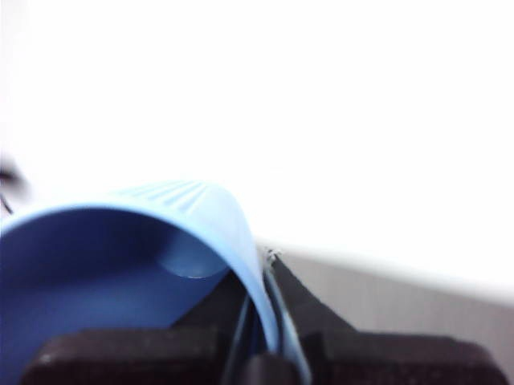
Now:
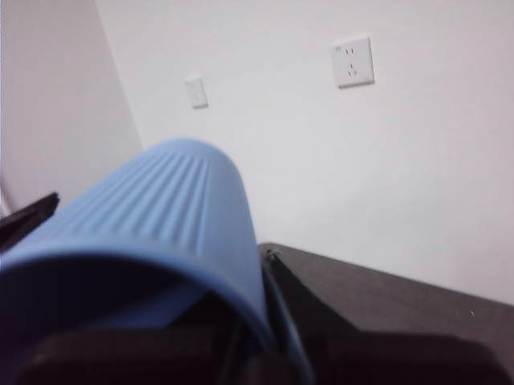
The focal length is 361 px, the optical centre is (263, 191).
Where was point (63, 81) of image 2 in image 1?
out of view
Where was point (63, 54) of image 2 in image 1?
out of view
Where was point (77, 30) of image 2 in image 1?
out of view
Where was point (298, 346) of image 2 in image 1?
on the gripper
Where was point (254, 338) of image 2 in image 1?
on the gripper
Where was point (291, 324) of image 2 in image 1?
on the gripper
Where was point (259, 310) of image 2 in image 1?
on the gripper
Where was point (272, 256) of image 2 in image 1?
on the gripper
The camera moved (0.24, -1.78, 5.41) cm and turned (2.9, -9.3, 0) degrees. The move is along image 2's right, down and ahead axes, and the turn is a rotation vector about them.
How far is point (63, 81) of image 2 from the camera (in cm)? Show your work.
Same point in image 1: out of view, so can't triangulate
Depth ≈ 106.5 cm
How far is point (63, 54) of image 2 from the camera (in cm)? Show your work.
Same point in image 1: out of view, so can't triangulate
Depth ≈ 105.3 cm
